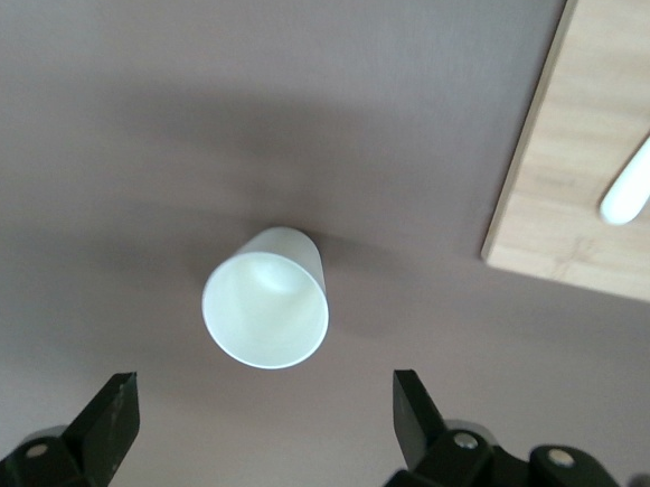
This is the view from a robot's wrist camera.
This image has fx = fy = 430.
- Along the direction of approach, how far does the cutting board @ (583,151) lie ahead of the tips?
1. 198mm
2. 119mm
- 2
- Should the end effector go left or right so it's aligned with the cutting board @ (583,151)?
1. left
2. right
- 2
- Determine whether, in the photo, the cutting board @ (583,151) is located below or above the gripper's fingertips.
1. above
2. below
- 1
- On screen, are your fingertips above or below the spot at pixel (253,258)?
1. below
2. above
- 1
